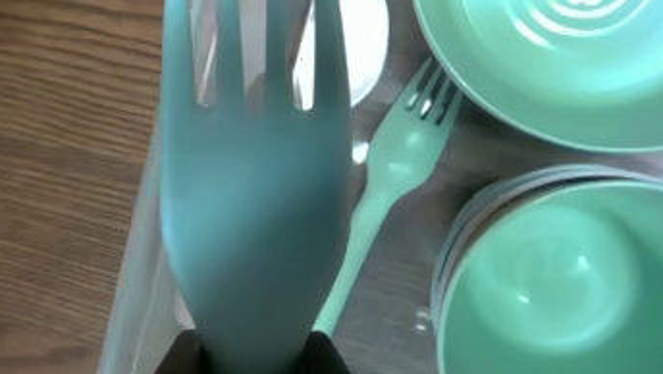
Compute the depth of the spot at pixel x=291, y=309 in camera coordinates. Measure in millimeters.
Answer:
83 mm
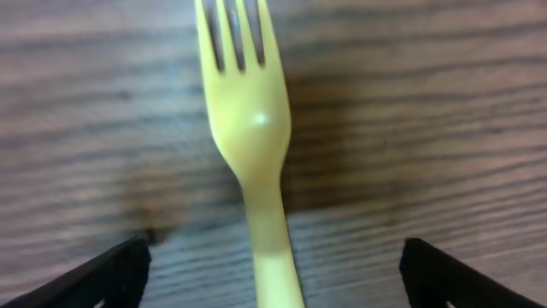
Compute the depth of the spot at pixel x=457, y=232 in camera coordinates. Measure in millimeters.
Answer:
113 mm
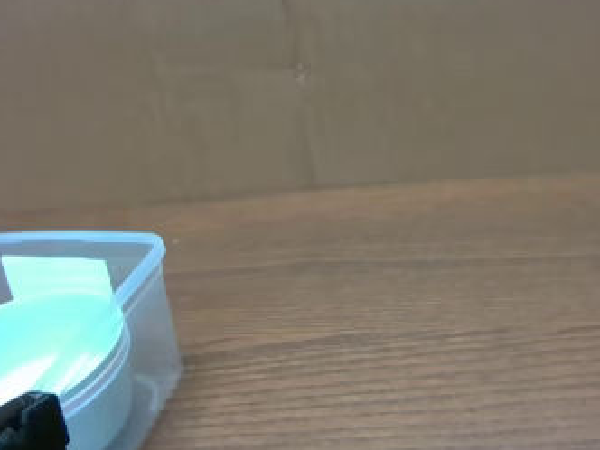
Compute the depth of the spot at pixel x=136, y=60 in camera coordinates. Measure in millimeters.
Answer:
604 mm
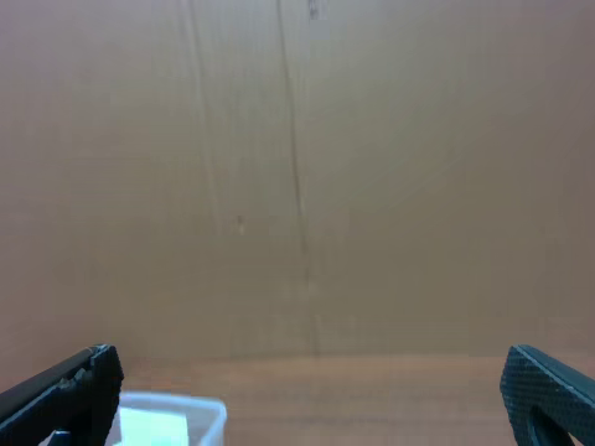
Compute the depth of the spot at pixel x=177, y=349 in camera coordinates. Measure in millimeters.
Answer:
707 mm
